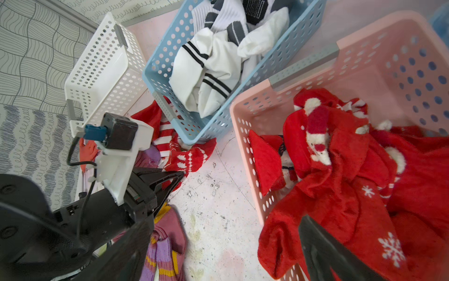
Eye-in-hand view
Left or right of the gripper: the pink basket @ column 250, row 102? right
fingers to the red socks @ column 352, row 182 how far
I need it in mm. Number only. 171
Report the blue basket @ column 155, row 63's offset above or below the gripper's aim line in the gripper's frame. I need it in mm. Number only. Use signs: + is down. -70
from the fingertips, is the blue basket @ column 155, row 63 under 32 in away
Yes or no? yes
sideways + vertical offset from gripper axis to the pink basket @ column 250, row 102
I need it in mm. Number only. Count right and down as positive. 40, -27
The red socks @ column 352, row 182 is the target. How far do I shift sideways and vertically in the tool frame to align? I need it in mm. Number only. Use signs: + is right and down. 148, 36
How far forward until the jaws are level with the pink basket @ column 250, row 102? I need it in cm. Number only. 17
